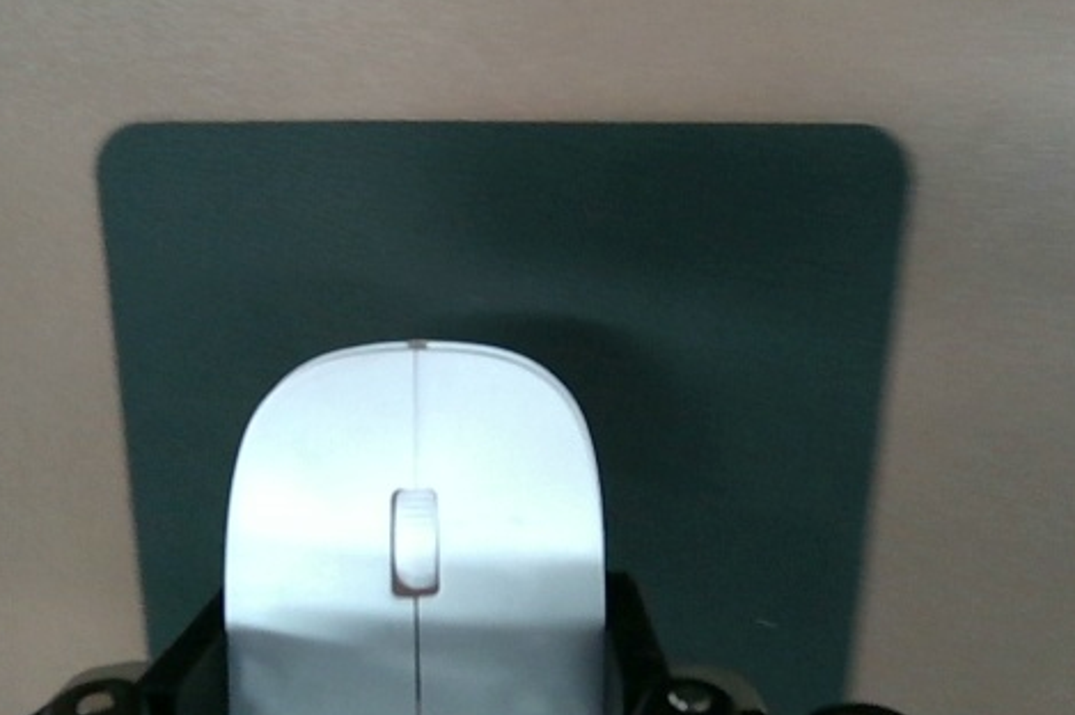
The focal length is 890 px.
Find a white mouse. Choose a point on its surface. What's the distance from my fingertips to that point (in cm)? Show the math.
Where the fingertips would meet: at (428, 646), depth: about 16.4 cm
White mouse: at (418, 519), depth: about 13.0 cm
Forward = object depth - fingertip depth = 13.0 - 16.4 = -3.4 cm
Right of the fingertips: about 0.1 cm
Down from the fingertips: about -3.2 cm
Straight-line distance = sqrt(forward^2 + right^2 + down^2) = sqrt((-3.4)^2 + 0.1^2 + (-3.2)^2) = 4.7 cm
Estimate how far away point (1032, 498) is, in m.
0.181
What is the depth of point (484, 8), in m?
0.168
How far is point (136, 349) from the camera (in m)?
0.190
